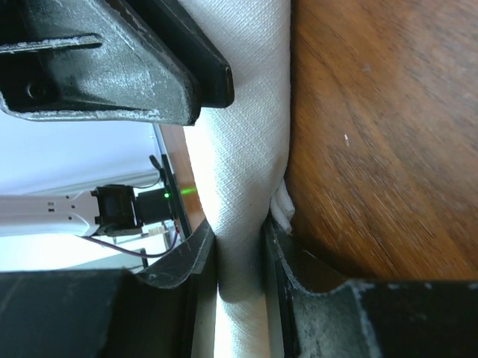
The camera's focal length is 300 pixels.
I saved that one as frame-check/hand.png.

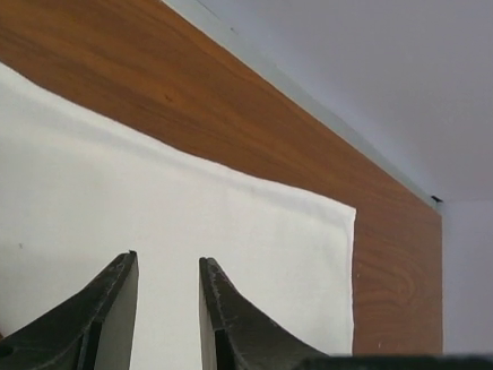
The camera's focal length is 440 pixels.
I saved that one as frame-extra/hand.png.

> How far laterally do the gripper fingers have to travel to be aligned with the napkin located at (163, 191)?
left by 0.8 cm
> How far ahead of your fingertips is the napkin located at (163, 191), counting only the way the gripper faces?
9.8 cm
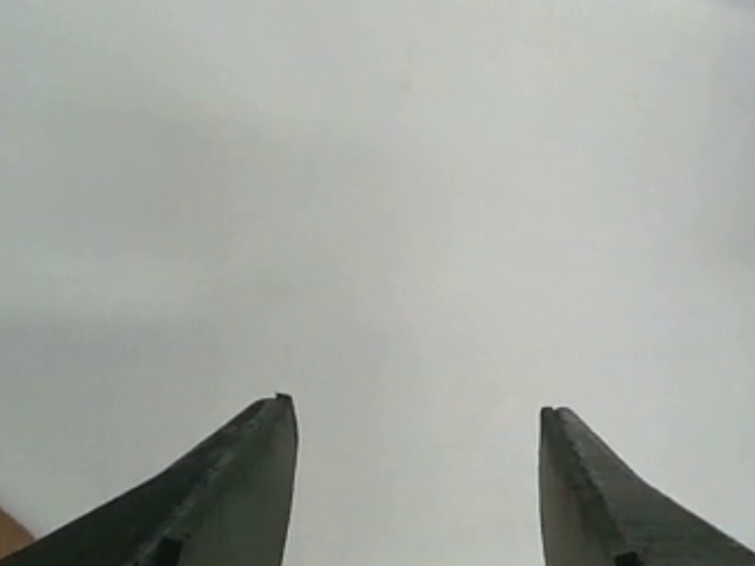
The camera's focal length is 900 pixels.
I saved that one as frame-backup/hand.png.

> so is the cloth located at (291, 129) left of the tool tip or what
yes
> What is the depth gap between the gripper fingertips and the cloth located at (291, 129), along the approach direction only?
11.9 cm
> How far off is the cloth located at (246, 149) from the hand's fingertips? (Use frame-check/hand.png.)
4.9 cm
